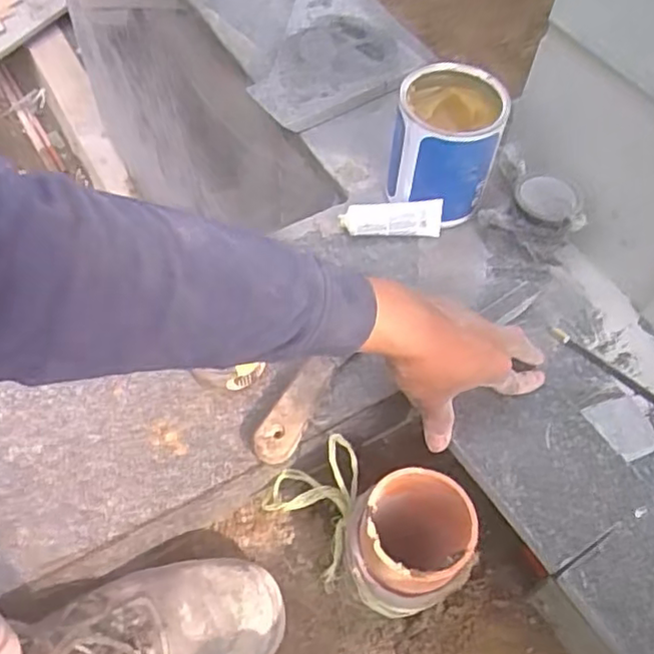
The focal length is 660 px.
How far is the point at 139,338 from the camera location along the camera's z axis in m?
0.338

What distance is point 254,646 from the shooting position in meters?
0.489

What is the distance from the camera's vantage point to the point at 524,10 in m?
1.153

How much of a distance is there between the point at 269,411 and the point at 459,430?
153mm

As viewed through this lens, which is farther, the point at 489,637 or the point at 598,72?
the point at 598,72

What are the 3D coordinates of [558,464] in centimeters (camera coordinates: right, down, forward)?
(17.7, 10.5, 50.7)

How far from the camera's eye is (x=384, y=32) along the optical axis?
34.87 inches

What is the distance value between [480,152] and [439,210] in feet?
0.235

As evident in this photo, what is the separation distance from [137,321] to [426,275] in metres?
0.376

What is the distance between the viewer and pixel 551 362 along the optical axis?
60.5cm

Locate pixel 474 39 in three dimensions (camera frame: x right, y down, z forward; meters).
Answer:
(0.252, -0.491, 1.133)

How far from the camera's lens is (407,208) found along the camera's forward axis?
25.50 inches

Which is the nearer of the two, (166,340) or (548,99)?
(166,340)

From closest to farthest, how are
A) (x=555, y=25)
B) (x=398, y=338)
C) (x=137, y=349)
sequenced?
(x=137, y=349)
(x=398, y=338)
(x=555, y=25)

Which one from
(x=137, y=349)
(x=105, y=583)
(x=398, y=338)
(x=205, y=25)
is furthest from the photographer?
(x=205, y=25)

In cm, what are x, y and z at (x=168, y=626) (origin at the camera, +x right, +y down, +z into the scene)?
(-11.7, 22.1, 48.9)

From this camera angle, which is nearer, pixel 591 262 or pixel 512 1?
pixel 591 262

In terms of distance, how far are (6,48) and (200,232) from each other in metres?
2.639

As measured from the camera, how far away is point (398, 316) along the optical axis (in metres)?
0.418

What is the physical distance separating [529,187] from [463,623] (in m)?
0.400

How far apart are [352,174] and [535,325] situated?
258mm

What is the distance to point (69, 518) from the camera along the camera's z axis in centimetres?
50.7

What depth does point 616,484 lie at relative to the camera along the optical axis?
50.0 centimetres
